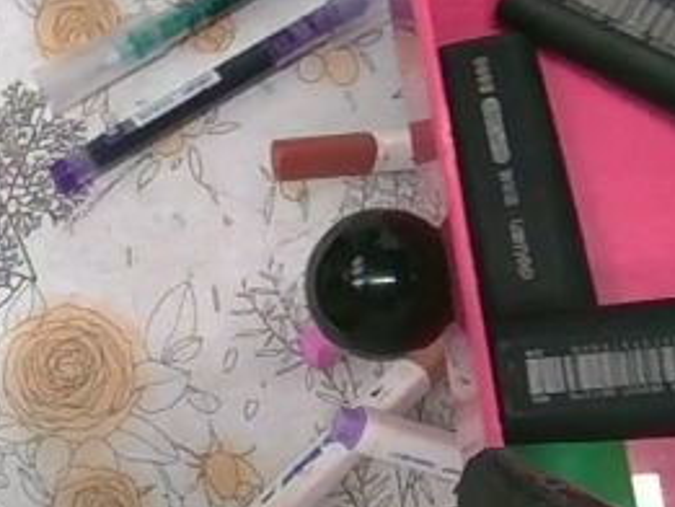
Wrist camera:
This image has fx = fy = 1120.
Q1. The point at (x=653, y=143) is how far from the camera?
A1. 25.1 cm

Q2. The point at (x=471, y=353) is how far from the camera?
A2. 20.4 cm

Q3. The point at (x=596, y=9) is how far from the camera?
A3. 24.5 cm

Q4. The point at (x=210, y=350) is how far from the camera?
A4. 32.8 cm

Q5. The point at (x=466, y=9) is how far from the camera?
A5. 25.7 cm

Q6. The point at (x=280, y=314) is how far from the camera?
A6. 33.7 cm

